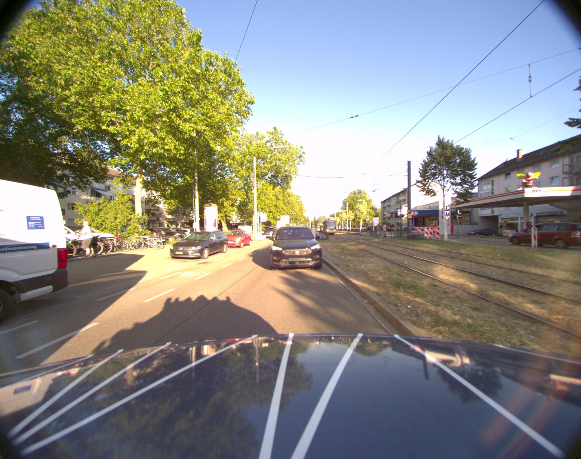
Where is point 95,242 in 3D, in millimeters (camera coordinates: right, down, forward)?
(-9522, 517, 9918)

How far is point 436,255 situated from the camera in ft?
35.0

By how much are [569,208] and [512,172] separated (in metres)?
11.5

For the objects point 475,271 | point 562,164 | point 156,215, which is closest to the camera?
point 475,271

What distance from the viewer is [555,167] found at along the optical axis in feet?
99.1

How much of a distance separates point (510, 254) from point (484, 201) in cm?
2204

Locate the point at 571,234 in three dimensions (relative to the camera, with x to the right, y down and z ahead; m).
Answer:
(16.15, 0.14, 11.77)

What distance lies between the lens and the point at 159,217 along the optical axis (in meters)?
54.9

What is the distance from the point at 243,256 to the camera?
12.8m

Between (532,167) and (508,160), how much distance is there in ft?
39.1

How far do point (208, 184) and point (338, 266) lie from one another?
76.3 ft

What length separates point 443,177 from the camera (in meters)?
15.9

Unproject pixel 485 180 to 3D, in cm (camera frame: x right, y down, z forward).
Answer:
(4055, -1059, 4264)

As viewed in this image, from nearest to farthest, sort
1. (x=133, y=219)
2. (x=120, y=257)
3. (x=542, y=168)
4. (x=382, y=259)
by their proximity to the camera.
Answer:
(x=382, y=259)
(x=120, y=257)
(x=133, y=219)
(x=542, y=168)

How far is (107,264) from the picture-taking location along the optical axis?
9092 mm

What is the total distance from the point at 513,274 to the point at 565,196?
27832 mm

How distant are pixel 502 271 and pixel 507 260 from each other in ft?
10.2

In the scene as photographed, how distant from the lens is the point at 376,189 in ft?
73.7

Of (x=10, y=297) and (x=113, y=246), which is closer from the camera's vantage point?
(x=10, y=297)

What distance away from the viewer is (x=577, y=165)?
1094 inches

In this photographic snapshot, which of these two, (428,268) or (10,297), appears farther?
(428,268)

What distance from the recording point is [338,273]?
676 centimetres

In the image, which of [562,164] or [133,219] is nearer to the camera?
[133,219]
